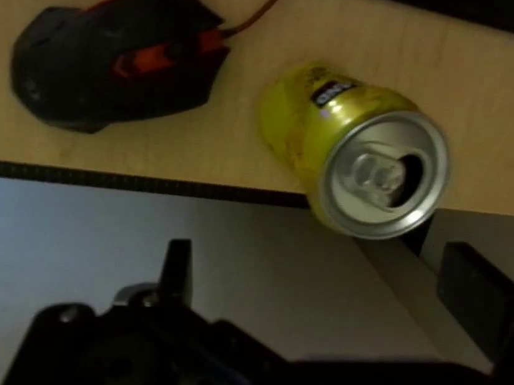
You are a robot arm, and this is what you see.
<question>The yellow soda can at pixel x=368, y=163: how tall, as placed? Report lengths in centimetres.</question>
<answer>12.4 cm</answer>
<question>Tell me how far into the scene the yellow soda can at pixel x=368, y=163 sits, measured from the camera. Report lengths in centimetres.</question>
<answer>16.6 cm</answer>
